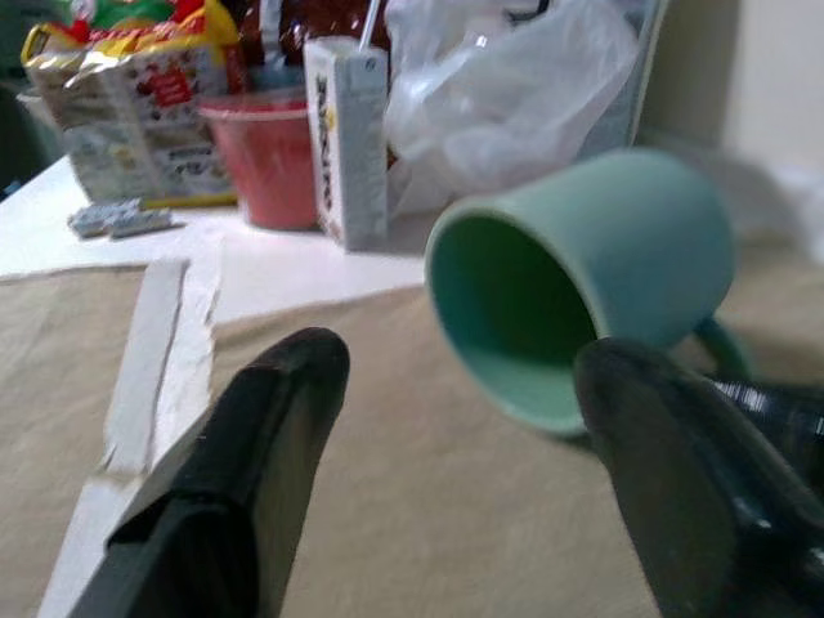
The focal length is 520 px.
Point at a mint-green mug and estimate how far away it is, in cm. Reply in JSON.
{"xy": [610, 247], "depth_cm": 15.5}
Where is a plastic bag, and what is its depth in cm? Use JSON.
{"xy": [496, 102], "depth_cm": 26.2}
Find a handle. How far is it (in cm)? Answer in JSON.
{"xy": [722, 344], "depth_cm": 19.0}
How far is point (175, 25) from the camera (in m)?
0.395
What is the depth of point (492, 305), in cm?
22.0
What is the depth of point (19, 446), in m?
0.201
